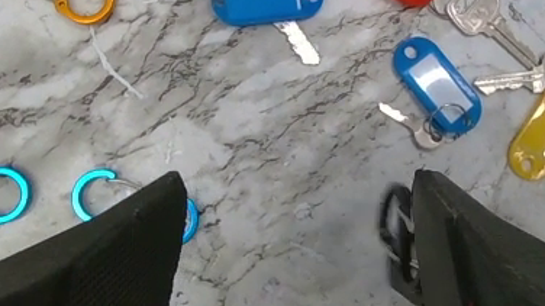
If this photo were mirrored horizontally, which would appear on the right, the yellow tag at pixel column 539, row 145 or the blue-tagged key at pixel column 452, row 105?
the blue-tagged key
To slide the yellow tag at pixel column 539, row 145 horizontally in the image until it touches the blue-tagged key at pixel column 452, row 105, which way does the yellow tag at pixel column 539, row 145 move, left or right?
left
